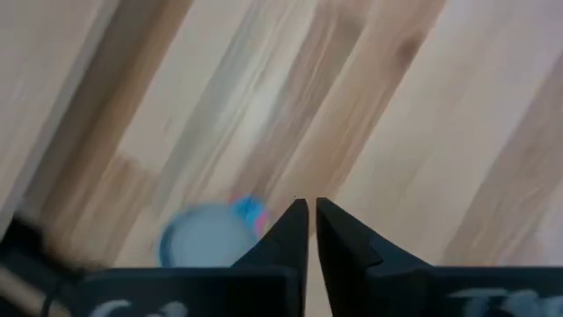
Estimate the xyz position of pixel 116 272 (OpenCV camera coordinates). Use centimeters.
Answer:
(-2.1, 1.4, 3.5)

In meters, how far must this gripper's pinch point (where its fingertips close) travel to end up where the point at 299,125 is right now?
0.13

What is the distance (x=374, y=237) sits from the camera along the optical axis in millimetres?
72

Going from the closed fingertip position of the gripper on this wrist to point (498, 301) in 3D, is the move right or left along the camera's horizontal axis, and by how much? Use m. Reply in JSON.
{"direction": "right", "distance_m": 0.017}

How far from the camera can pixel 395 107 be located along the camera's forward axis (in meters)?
0.22

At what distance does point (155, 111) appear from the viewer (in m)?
0.24

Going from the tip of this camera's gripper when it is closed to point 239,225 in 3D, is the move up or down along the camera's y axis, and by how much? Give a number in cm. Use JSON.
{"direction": "down", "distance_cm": 3.3}

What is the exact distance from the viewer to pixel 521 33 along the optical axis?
0.21 metres

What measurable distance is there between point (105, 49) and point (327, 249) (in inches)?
10.12

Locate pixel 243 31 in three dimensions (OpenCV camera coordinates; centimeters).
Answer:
(-3.3, -10.5, 23.0)

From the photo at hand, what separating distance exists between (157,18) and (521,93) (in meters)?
0.29

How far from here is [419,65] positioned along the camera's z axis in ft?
0.72

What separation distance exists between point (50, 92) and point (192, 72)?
99 millimetres

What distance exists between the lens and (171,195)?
235 millimetres

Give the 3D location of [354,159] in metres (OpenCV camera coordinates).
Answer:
(0.055, -0.001, 0.223)

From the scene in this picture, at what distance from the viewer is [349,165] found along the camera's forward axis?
224 millimetres

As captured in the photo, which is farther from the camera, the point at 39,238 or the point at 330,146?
the point at 39,238

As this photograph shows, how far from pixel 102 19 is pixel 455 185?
0.966 feet

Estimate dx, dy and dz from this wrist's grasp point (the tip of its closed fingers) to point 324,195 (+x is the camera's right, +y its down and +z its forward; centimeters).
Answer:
(2.1, 0.8, 11.6)

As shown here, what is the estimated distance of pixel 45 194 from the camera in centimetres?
24.4

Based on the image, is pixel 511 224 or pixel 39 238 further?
pixel 39 238

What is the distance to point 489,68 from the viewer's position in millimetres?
215

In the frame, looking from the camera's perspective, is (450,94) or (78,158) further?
(78,158)

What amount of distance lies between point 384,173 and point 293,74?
0.11 meters
